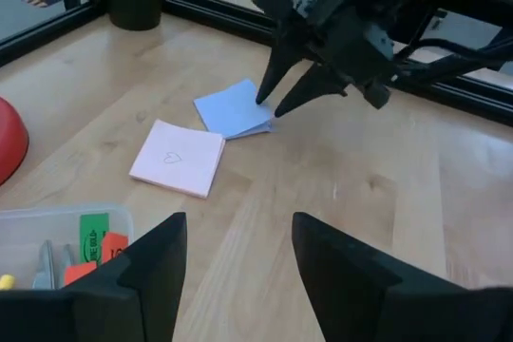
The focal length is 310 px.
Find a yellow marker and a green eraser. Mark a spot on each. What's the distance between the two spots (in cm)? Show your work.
Yellow marker: pixel (7, 280), depth ~ 20.8 cm
Green eraser: pixel (95, 221), depth ~ 22.4 cm
Offset across the image ~ 6.6 cm
Depth offset = 22.4 - 20.8 = 1.6 cm
Straight-line distance = sqrt(offset across the image**2 + depth offset**2) = sqrt(6.6**2 + 1.6**2) = 6.8 cm
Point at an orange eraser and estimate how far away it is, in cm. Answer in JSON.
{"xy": [72, 270], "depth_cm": 20.2}
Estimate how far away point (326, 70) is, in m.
0.316
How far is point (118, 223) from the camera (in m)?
0.226
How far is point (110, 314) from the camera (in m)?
0.047
